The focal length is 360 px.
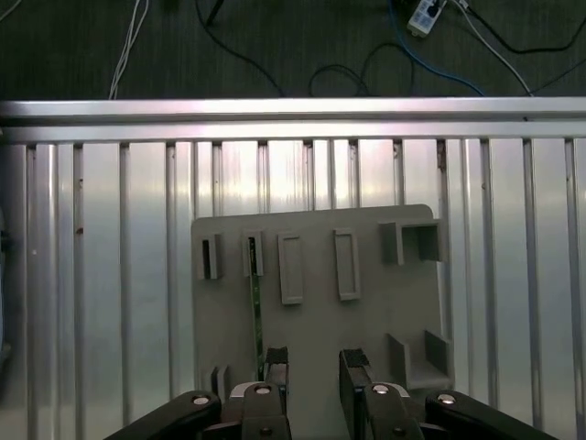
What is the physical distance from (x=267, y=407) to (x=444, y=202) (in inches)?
10.89

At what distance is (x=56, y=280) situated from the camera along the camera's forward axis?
306 millimetres

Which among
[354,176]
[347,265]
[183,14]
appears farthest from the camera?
[183,14]

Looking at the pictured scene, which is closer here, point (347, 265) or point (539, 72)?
point (347, 265)

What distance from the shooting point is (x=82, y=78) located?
113.7cm

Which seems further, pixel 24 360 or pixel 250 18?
pixel 250 18

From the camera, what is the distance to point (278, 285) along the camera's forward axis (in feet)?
1.00

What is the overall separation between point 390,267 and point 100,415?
276 mm

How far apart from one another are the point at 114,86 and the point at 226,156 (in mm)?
1028

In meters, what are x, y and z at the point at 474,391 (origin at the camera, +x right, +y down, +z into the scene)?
(0.162, 0.147, 0.316)

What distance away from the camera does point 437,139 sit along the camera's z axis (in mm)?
326

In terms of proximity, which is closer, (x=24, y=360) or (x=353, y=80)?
(x=24, y=360)

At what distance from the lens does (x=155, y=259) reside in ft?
1.02

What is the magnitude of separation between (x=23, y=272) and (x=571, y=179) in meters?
0.49

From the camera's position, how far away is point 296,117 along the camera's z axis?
0.32 m

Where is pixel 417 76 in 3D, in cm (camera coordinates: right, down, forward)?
(41.2, -48.4, 117.4)

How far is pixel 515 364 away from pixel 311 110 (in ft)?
0.94

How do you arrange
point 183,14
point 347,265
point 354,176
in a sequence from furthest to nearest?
point 183,14
point 354,176
point 347,265

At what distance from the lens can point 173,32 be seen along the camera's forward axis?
114.9cm

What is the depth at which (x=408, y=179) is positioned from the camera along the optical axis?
321mm

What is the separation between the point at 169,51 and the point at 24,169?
0.99 m

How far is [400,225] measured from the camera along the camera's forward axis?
0.895 feet

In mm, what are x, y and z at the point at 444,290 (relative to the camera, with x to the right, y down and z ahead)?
(135, 57, 320)
